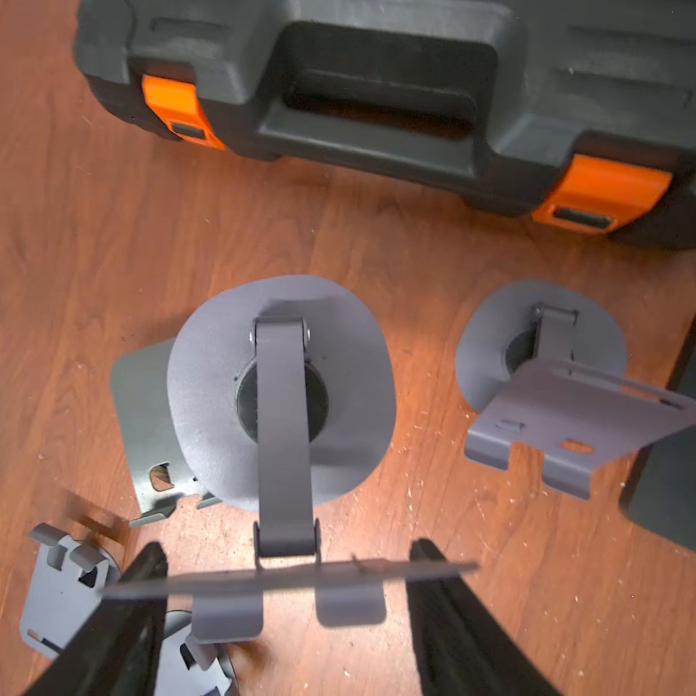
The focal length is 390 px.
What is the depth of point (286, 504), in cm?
10.5
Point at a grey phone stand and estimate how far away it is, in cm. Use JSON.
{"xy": [551, 395], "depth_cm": 15.8}
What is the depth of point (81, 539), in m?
0.292
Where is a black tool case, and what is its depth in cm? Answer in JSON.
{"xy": [458, 95], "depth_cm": 19.8}
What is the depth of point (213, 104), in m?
0.207
